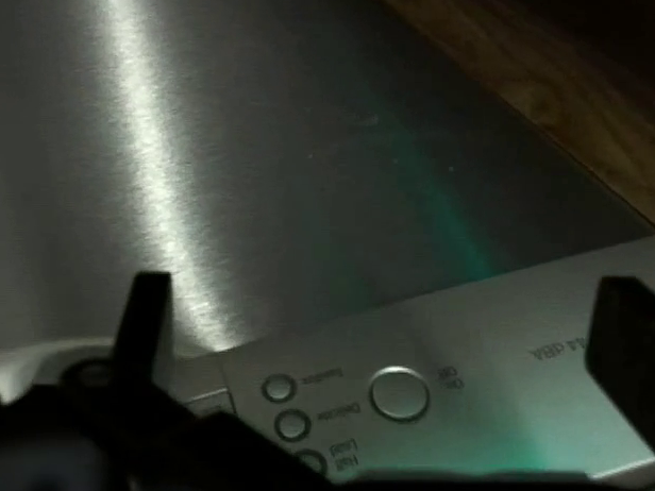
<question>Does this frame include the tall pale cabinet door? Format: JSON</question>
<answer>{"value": false}</answer>
<question>Which is nearer to us in this shot, the door at pixel (269, 134) or the point at (382, 399)? Format: JSON</question>
<answer>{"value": "point at (382, 399)"}</answer>
